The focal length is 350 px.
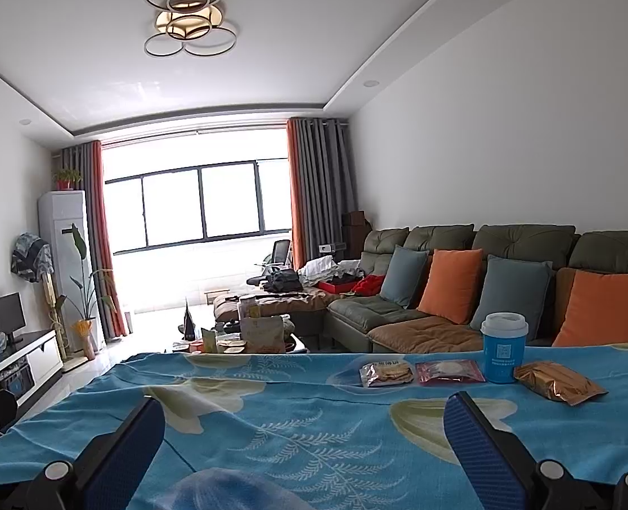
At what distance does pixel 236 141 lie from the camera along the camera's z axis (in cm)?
446.0

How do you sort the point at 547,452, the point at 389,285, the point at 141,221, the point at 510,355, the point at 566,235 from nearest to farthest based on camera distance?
1. the point at 547,452
2. the point at 510,355
3. the point at 566,235
4. the point at 389,285
5. the point at 141,221

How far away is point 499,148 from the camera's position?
187.0 cm

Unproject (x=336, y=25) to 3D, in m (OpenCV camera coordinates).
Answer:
(0.173, -1.690, 2.119)

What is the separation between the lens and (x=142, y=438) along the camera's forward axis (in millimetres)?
83

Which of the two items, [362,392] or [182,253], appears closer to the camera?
[362,392]

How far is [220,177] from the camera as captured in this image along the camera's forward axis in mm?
4927

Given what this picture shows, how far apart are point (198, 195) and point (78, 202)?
200.8 centimetres

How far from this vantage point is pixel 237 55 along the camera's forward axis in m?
2.425

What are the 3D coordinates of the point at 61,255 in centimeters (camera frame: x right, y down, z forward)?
(-251.6, -9.2, 279.3)

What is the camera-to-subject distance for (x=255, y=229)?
508.9cm

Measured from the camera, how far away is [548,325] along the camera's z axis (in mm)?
1228

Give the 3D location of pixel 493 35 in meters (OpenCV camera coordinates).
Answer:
(1.148, -1.472, 1.685)

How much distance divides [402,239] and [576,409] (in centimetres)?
252.8

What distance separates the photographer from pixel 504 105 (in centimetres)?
176.6

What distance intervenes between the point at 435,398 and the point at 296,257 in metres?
3.649

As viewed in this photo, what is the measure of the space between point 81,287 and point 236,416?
11.338 ft

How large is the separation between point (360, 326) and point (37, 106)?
326.4 centimetres

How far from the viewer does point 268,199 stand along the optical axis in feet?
16.766

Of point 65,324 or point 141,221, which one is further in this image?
point 141,221

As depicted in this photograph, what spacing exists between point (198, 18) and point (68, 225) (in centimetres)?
243.3

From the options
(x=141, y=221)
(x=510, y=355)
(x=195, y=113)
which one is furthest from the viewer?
(x=141, y=221)

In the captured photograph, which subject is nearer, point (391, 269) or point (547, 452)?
point (547, 452)
